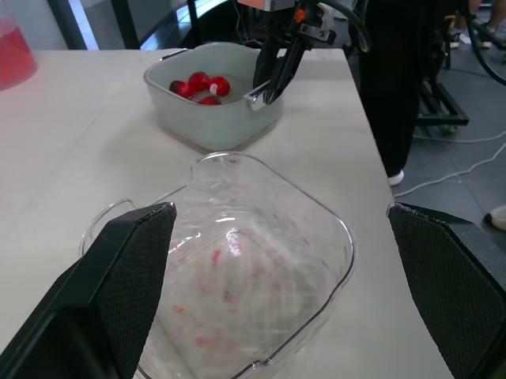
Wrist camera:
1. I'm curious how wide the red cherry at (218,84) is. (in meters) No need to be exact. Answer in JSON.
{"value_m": 0.03}
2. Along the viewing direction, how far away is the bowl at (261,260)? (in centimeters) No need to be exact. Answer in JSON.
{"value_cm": 28}
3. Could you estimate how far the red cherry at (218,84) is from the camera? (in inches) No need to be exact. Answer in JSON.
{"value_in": 17}
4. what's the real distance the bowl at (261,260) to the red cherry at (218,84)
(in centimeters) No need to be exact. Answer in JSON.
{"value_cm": 26}
